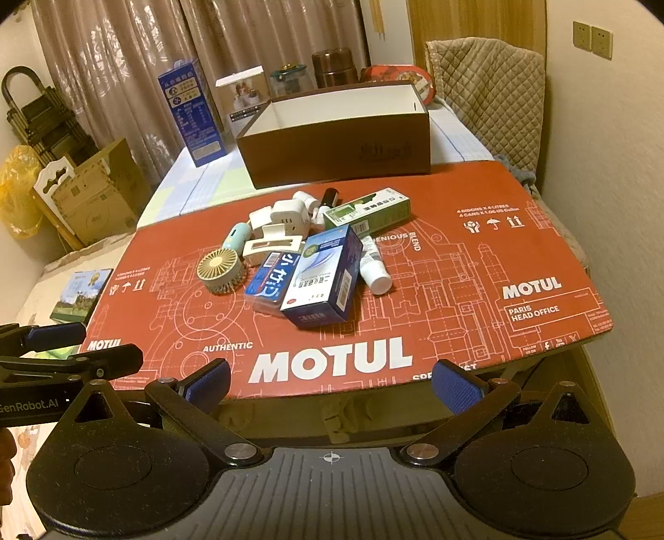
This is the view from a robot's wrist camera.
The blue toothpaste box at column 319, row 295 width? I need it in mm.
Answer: 73 millimeters
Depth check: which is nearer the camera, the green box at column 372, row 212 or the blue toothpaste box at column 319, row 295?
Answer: The blue toothpaste box, it seems.
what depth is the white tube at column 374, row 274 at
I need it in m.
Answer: Around 0.353 meters.
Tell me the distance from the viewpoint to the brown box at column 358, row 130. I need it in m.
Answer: The depth is 0.465 meters.
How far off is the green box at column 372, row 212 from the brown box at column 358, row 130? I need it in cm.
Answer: Estimated: 16.8 centimeters.
